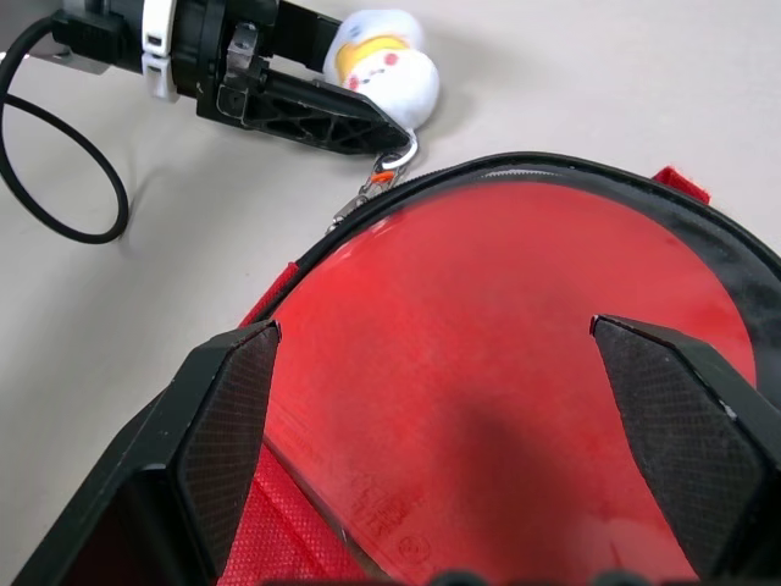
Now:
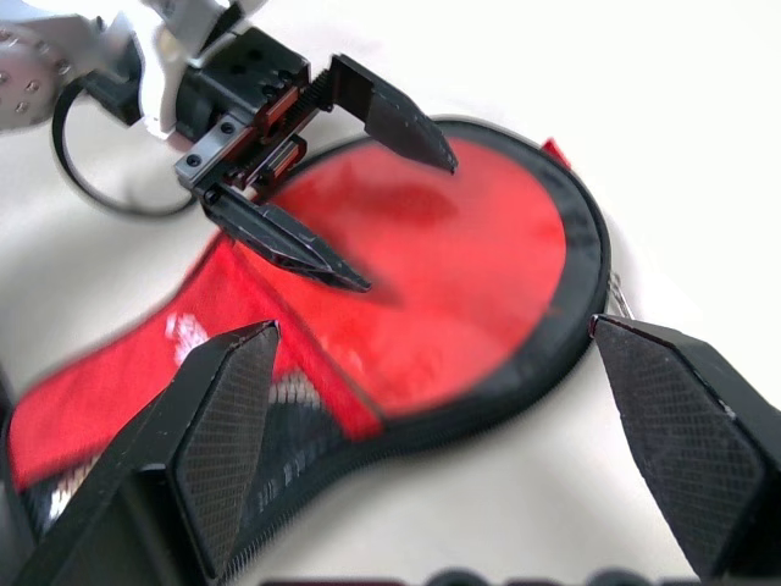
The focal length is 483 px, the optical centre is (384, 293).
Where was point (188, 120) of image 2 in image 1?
moved
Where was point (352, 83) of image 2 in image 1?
moved
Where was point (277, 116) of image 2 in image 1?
moved
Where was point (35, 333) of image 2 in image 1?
[25, 503]
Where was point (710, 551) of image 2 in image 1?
on the gripper
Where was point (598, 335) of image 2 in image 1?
on the gripper
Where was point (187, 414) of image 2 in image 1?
on the gripper
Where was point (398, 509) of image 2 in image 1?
out of view
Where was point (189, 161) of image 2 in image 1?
moved
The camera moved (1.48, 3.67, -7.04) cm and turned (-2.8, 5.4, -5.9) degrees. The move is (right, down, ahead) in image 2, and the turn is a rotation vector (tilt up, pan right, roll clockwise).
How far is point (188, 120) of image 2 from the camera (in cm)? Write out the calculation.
Match in image 1: it moved, so can't triangulate
Estimated depth ~ 20.2 cm
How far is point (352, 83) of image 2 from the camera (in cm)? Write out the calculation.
Match in image 1: it moved, so can't triangulate
Estimated depth ~ 21.4 cm
